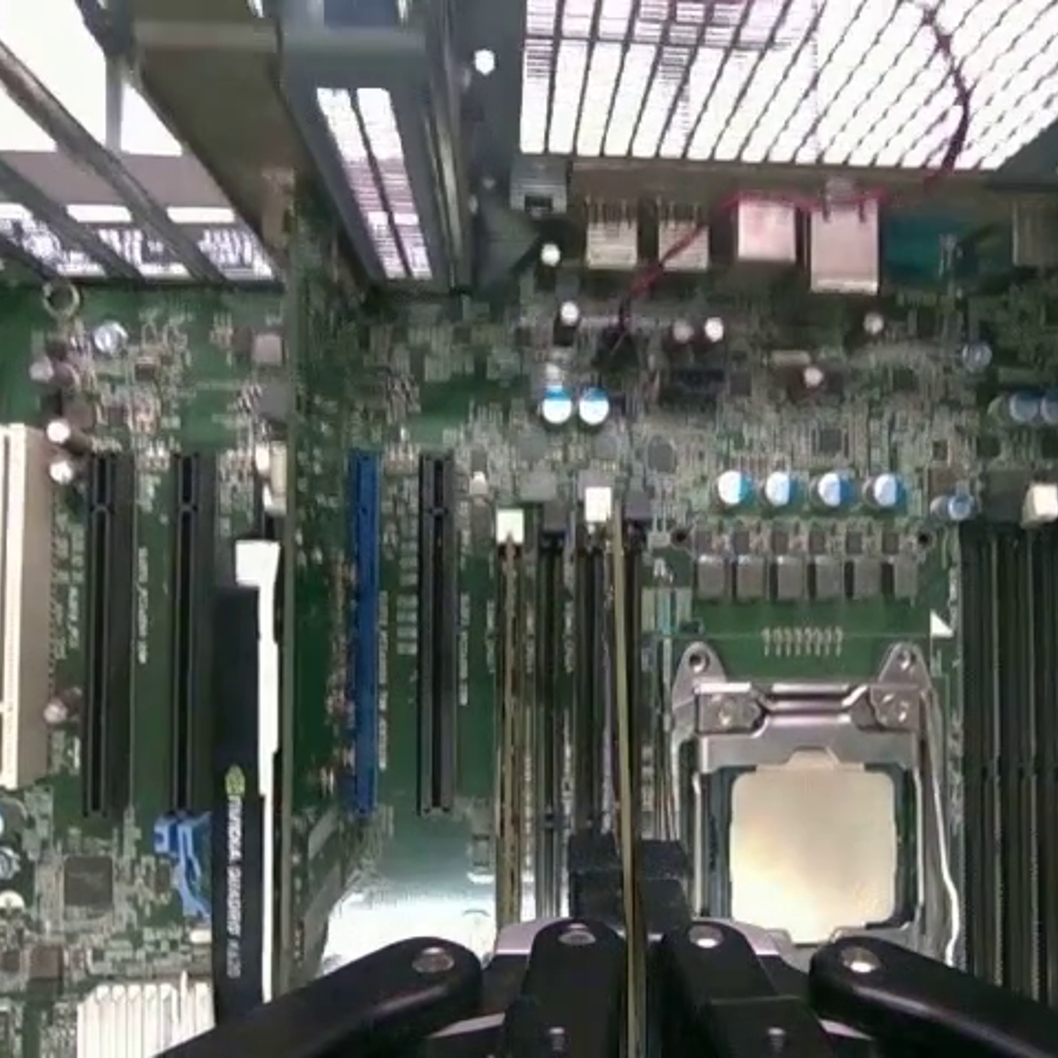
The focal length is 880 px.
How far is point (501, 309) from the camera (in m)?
0.230
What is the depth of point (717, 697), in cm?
22.6
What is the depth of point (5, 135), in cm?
14.9
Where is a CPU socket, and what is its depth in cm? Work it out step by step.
Location: (814, 818)
Edge pixels: (679, 801), (942, 801)
Span in the image = 942 - 679 = 263 px
Physical span ~ 7.0 cm
Depth = focal length * physical span / span in the image = 880 * 7.0 / 263 = 23.4 cm
